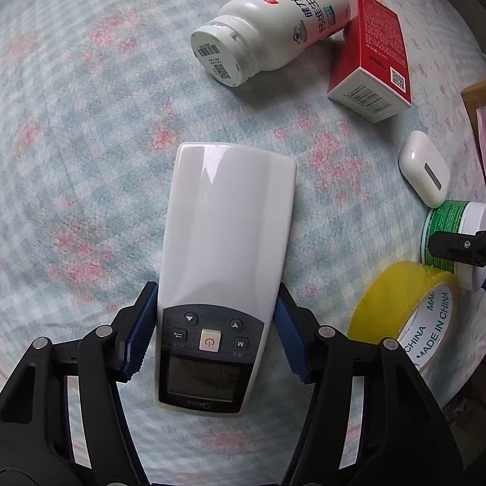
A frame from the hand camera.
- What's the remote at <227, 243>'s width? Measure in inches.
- 2.2 inches
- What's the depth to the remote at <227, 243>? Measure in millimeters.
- 100 millimeters
